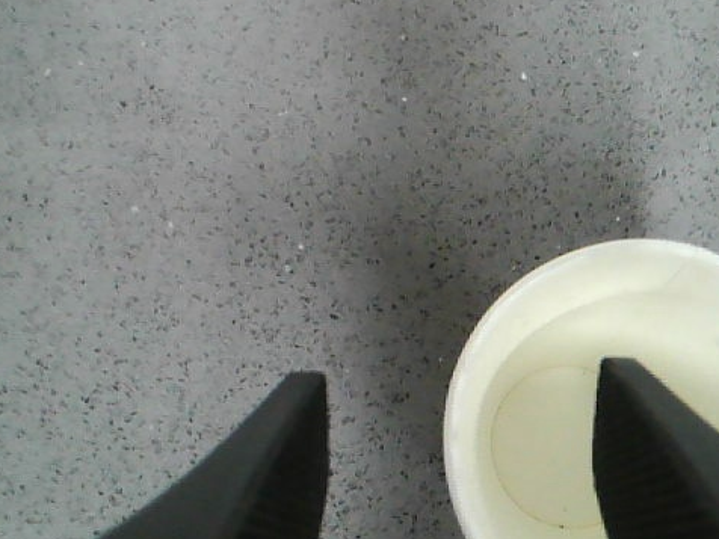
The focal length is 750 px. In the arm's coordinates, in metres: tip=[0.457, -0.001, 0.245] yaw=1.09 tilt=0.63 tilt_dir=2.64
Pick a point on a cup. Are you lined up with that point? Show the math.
Cup: at (666, 304)
Where the gripper would land if lowered straight down: (454, 412)
Gap right in the image ≈ 0.056 m
Gap up in the image ≈ 0.028 m
Image right, in the arm's axes = (cos(yaw), sin(yaw)) = (cos(1.09), sin(1.09)) = (0.462, 0.887)
Image up, in the arm's axes = (-sin(yaw), cos(yaw)) = (-0.887, 0.462)
Move = gap right × image right + gap up × image up = 0.056 × (0.462, 0.887) + 0.028 × (-0.887, 0.462) = (0.001, 0.063) m
Target = tip + move = (0.457, -0.001) + (0.001, 0.063) = (0.458, 0.062) m
Length of the move = √(0.001² + 0.063²) = 0.063 m
Lined up (within 0.02 m)? 0.063 ≥ 0.02, so no
